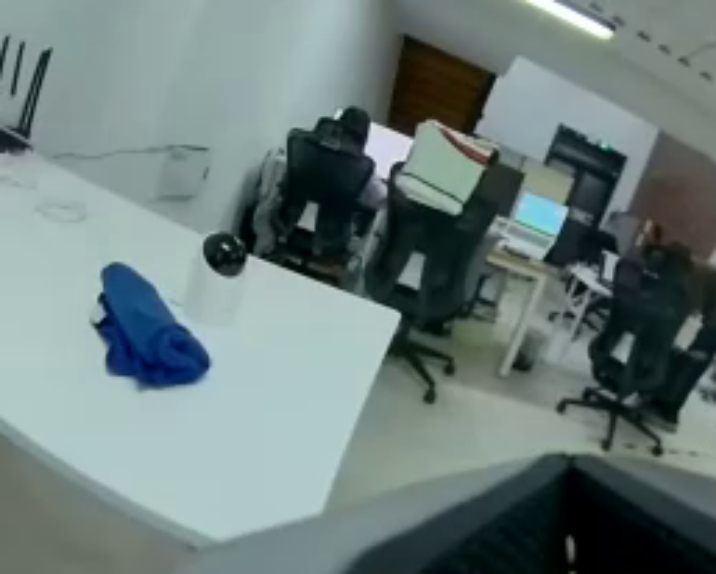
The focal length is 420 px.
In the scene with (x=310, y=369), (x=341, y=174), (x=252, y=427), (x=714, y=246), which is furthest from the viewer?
(x=714, y=246)

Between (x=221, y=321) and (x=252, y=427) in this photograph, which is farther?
(x=221, y=321)

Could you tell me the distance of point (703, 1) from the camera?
172.5cm

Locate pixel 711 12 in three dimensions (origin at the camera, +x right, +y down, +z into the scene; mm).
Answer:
(2192, -1924, 1766)

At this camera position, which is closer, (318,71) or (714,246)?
(318,71)

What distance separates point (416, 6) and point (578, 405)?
379.2 cm

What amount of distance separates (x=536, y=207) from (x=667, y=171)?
108.14 inches

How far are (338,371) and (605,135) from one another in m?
4.73

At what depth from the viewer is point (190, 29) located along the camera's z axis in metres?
1.34

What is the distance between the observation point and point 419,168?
1677mm

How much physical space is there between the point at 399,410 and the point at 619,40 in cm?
339.8

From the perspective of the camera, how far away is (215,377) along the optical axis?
1.585 ft

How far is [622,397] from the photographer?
178.8 centimetres

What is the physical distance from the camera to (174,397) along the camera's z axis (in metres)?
0.43

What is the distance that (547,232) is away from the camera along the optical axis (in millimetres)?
2546

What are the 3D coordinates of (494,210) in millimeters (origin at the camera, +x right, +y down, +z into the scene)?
(567, -331, 1722)

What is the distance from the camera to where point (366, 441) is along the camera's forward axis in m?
1.61

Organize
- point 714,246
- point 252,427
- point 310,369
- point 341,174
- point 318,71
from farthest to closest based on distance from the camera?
1. point 714,246
2. point 318,71
3. point 341,174
4. point 310,369
5. point 252,427

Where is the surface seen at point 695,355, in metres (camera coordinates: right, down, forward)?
(1.950, 0.472, 1.940)

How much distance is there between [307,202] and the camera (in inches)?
96.67

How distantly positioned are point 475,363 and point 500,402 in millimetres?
423

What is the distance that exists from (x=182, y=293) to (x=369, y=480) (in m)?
1.04

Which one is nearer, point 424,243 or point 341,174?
point 424,243
